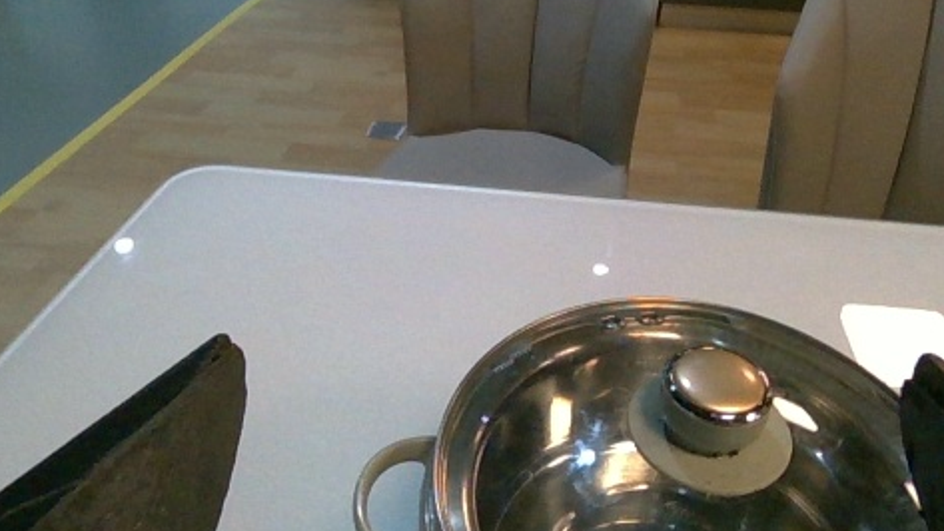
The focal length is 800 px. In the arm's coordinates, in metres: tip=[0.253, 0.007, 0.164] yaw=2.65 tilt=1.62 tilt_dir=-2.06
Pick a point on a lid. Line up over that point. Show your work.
Lid: at (669, 480)
Where the gripper would land: below the picture
Gap right in the picture ≈ 0.068 m
Gap up in the picture ≈ 0.161 m
Picture right, in the arm's axes = (cos(yaw), sin(yaw)) = (cos(2.65), sin(2.65)) = (-0.882, 0.472)
Picture up, in the arm's axes = (-sin(yaw), cos(yaw)) = (-0.472, -0.882)
Move = gap right × picture right + gap up × picture up = 0.068 × (-0.882, 0.472) + 0.161 × (-0.472, -0.882) = (-0.136, -0.110) m
New position = tip + move = (0.253, 0.007) + (-0.136, -0.110) = (0.117, -0.103) m
Distance to move = √((-0.136)² + (-0.110)²) = 0.175 m
Lined up before moving (within 0.02 m)? 0.175 ≥ 0.02, so no
